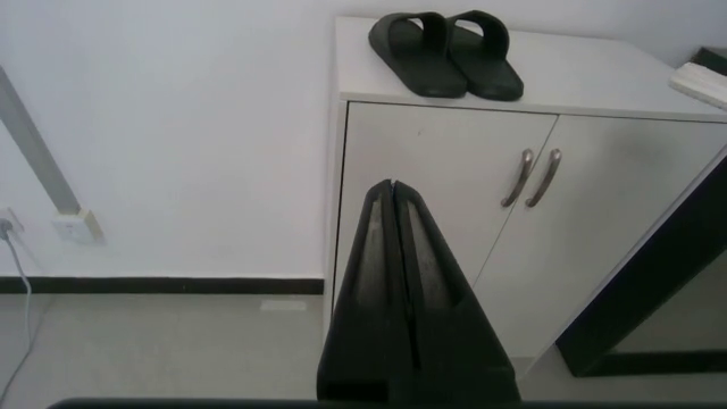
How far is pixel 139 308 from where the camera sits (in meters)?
1.01

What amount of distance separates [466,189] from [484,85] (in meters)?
0.15

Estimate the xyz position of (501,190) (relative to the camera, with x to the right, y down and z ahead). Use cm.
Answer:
(19.9, -2.6, 52.4)

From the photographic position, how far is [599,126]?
18.52 inches

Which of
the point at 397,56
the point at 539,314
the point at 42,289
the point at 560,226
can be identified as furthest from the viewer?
the point at 42,289

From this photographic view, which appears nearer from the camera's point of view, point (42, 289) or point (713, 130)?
point (713, 130)

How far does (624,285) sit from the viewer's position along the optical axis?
2.781ft

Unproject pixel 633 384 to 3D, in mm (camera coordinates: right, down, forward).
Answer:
(789, 509, 1057)

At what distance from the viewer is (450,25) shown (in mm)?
474

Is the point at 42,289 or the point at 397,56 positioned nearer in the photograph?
the point at 397,56

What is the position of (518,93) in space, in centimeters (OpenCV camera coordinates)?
(18.4, -13.4, 43.0)

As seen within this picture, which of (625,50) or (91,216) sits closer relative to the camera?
(625,50)

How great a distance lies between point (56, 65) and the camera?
64.3cm

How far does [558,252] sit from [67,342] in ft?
3.80

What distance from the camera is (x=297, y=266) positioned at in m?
1.03

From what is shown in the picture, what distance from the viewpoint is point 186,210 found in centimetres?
86.8

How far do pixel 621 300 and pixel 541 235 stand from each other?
445mm

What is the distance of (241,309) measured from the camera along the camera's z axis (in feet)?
3.43

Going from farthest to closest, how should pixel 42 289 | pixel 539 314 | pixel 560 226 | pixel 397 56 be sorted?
pixel 42 289
pixel 539 314
pixel 560 226
pixel 397 56

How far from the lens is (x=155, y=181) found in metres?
0.81

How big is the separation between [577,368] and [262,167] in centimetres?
101.5

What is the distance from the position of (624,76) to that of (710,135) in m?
0.14

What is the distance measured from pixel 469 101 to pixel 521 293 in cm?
45.1
